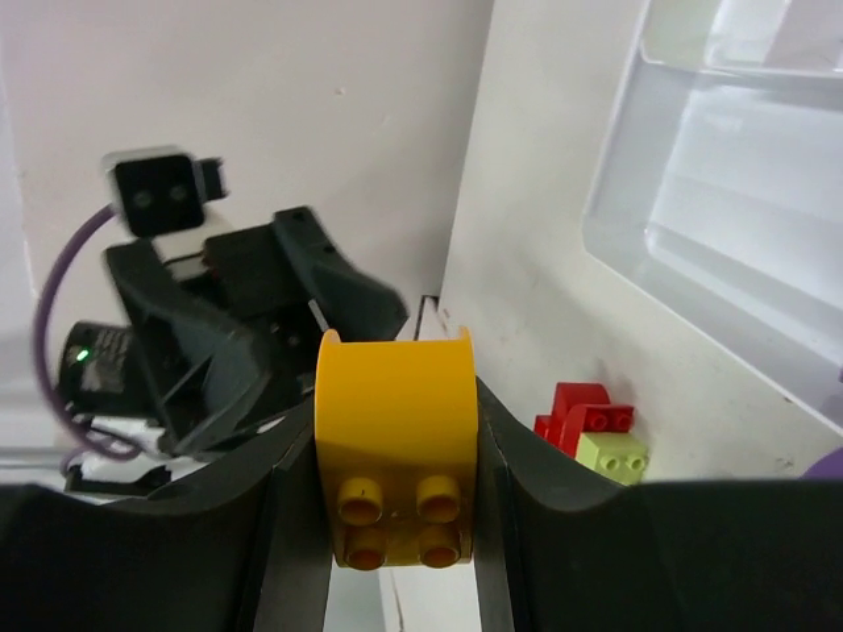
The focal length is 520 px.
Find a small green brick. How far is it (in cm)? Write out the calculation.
Pixel: (615, 454)
Endpoints: (580, 439), (646, 468)
Size in pixels = sqrt((646 - 580)**2 + (468 - 439)**2) = 72 px
Actual size ~ 3.8 cm
Distance = focal length * actual size / size in pixels = 520 * 3.8 / 72 = 27.4 cm
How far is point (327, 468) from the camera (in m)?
0.105
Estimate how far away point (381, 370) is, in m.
0.104
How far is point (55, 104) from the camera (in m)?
0.608
